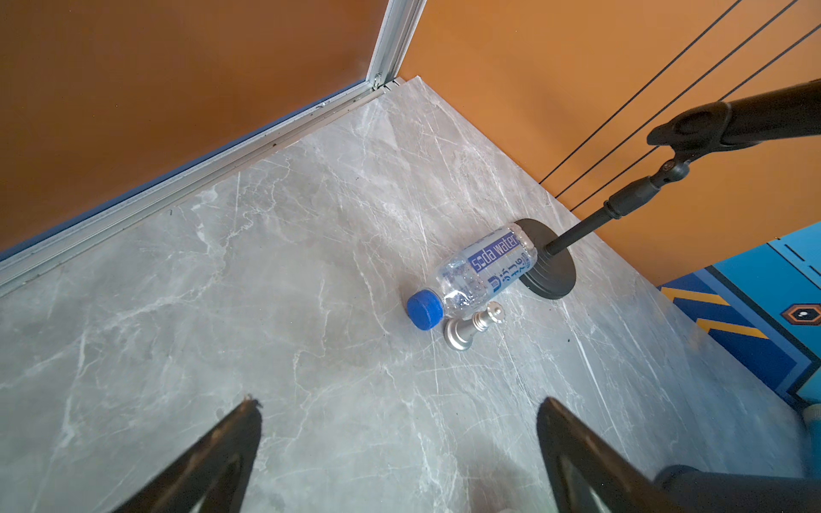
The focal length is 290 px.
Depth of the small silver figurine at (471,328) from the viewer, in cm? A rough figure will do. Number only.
27
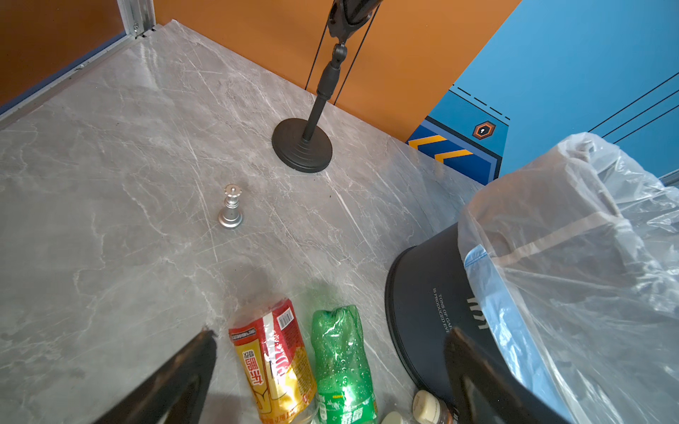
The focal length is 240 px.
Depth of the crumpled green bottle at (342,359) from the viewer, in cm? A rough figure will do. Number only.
25
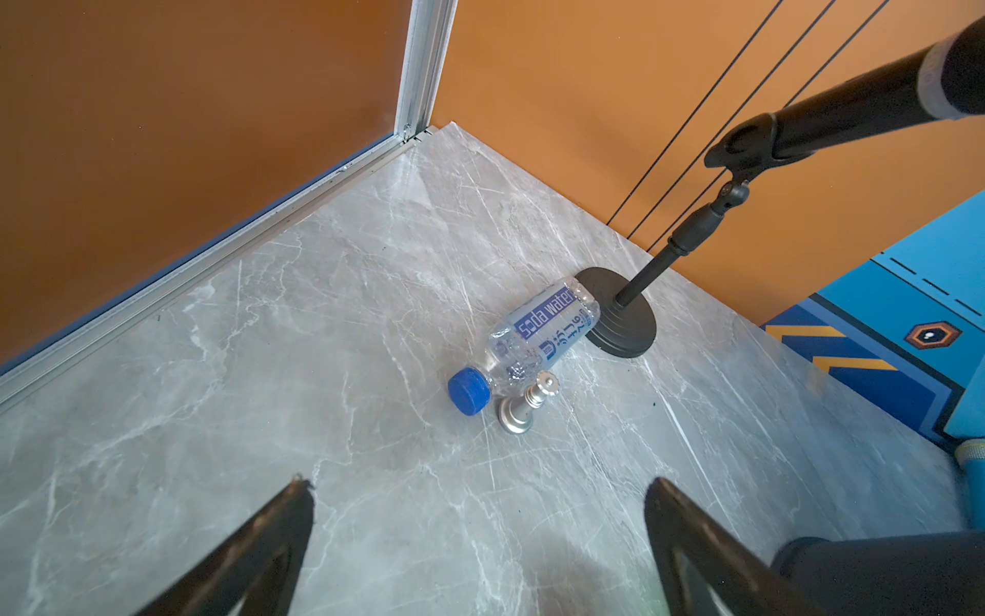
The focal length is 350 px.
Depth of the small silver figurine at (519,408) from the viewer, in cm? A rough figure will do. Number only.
28
